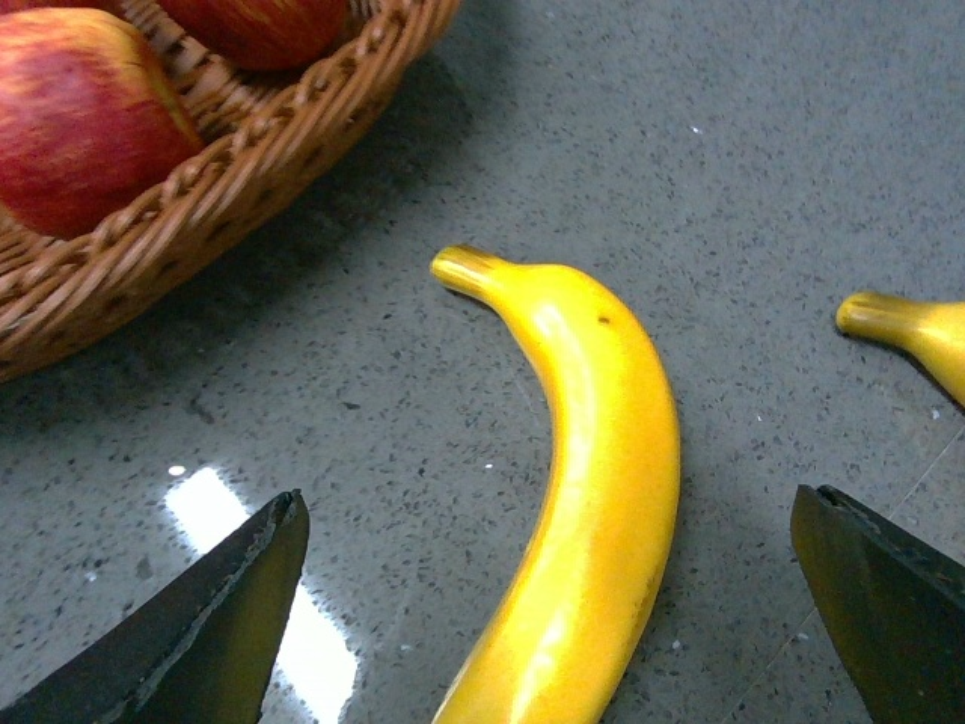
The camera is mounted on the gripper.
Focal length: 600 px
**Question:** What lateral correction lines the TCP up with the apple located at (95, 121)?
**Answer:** left 4.7 in

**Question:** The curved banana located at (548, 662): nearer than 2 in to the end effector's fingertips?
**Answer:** no

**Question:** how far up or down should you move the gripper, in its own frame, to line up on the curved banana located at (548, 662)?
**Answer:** down 2.7 in

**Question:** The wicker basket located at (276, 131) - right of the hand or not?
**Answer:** no

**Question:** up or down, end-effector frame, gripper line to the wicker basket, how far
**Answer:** up 1.7 in

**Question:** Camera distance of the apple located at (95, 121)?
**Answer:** about 6.7 in

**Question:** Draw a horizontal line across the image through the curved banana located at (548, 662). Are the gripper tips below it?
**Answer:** no

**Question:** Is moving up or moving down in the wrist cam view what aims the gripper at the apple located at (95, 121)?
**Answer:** up

